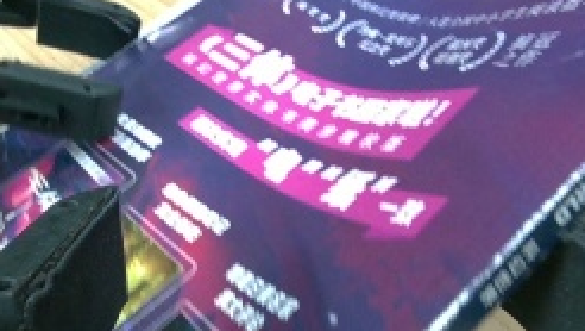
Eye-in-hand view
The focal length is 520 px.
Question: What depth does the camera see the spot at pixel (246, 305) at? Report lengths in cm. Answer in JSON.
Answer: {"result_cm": 13.1}

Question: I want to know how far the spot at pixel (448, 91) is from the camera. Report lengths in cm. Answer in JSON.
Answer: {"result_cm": 14.8}

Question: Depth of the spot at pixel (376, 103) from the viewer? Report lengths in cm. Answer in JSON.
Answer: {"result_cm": 16.0}

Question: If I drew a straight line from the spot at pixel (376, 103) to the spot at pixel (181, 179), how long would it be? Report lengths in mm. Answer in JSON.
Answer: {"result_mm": 66}

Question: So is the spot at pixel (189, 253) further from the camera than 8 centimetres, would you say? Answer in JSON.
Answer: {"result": true}

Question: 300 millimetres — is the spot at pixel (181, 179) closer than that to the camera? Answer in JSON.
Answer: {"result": true}

